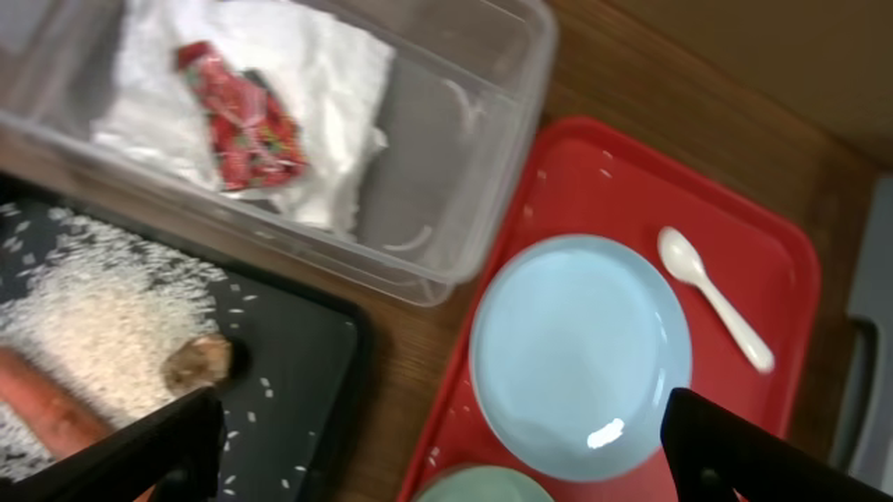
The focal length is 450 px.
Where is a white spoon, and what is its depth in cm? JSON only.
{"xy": [684, 264], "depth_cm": 38.4}
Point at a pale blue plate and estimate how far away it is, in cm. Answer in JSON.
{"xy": [581, 343], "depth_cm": 36.4}
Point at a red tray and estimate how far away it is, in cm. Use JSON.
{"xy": [603, 187], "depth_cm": 38.7}
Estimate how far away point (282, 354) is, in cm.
31.8
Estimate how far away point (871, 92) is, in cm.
39.3
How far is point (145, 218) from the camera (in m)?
0.309
